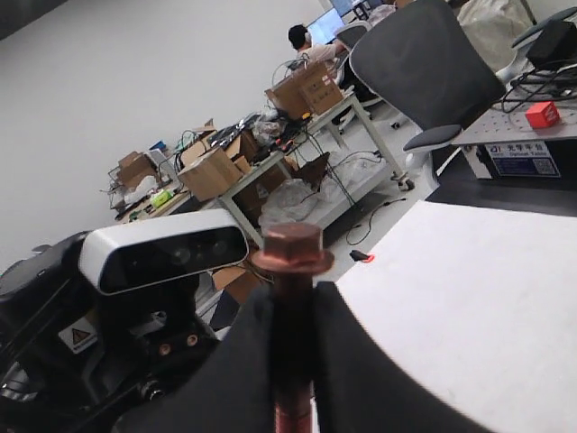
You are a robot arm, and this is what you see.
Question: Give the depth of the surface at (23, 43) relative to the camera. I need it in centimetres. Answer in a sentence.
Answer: Measured from the camera, the surface at (23, 43) is 345.2 cm away.

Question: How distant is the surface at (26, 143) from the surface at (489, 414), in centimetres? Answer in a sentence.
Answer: Measured in 3D, the distance from the surface at (489, 414) to the surface at (26, 143) is 391.6 cm.

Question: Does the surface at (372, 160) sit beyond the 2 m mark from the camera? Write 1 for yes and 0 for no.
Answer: 1

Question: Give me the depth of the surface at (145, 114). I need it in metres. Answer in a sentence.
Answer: Relative to the camera, the surface at (145, 114) sits at a depth of 3.711 m.

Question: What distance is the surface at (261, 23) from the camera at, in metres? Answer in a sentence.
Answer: The depth of the surface at (261, 23) is 3.812 m.

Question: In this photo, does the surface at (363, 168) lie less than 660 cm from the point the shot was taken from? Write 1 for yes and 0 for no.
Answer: 1

